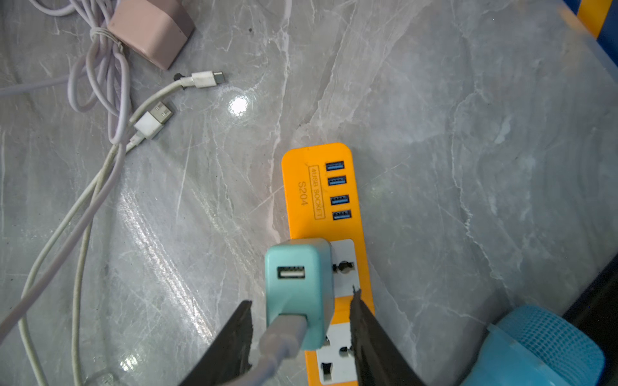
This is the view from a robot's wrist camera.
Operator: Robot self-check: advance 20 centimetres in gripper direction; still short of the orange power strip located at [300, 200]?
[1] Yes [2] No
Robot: [2]
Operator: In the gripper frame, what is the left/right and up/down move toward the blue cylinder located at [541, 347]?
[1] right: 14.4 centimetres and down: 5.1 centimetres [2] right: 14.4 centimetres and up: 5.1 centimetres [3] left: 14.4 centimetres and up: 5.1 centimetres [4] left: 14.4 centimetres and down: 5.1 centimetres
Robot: [1]
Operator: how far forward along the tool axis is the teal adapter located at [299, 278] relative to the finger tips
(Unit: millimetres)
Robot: 7 millimetres
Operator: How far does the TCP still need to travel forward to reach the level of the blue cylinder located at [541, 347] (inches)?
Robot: 0.6 inches
